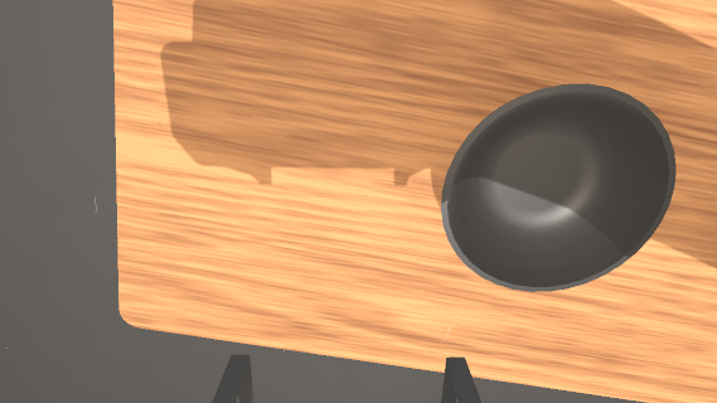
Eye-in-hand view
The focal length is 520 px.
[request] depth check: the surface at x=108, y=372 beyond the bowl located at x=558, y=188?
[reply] Yep
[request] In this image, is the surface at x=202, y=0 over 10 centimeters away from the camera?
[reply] Yep
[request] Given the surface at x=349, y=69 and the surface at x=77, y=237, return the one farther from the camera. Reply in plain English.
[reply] Comparing how far the surface at x=349, y=69 and the surface at x=77, y=237 are from the camera, the farther is the surface at x=77, y=237.
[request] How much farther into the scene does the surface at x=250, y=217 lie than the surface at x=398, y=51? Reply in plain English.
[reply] The range offset of the surface at x=250, y=217 beyond the surface at x=398, y=51 is 3.8 centimeters.
